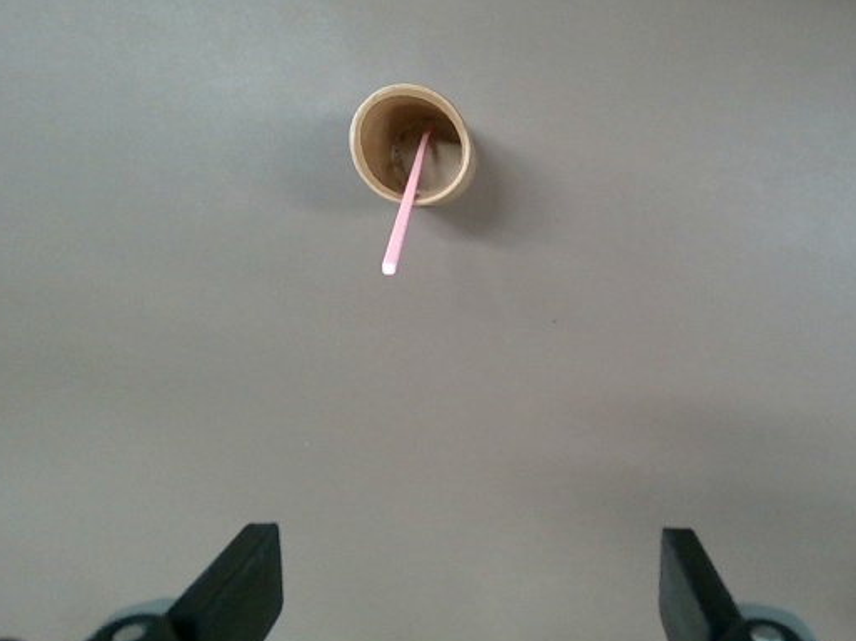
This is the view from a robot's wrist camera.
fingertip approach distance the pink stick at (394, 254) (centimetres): 22.4
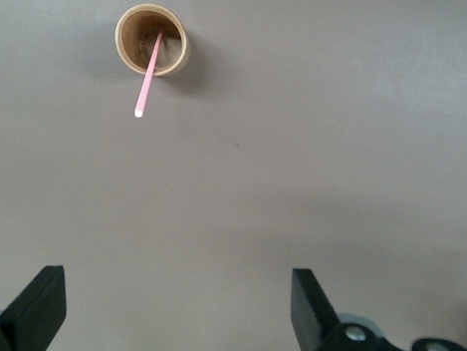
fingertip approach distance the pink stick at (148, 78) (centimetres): 27.4
